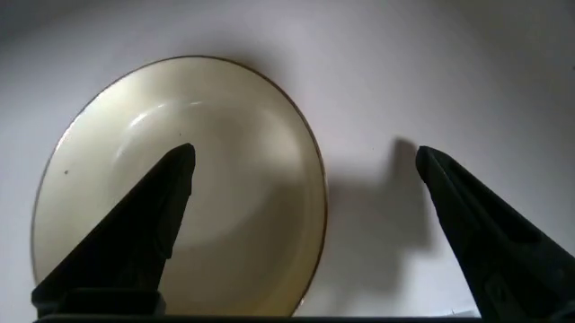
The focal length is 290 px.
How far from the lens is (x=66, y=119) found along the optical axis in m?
0.202

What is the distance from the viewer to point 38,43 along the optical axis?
219 millimetres

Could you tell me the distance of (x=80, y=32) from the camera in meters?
0.215

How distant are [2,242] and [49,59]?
0.132 meters

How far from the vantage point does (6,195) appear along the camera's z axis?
0.195 m

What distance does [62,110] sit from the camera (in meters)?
0.204

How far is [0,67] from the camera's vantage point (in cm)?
22.2

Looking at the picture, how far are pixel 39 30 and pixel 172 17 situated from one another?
0.373 ft

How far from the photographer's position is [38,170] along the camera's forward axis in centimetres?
19.6

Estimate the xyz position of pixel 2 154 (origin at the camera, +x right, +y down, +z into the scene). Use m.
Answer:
(-0.200, -0.004, 0.204)

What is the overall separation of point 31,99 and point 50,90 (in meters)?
0.017

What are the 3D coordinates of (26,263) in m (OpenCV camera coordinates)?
(-0.163, 0.064, 0.181)

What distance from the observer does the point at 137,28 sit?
206mm

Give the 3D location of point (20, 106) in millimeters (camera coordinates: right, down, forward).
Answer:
(-198, -40, 215)

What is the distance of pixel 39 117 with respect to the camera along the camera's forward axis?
0.207 meters

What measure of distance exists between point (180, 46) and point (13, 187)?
148mm
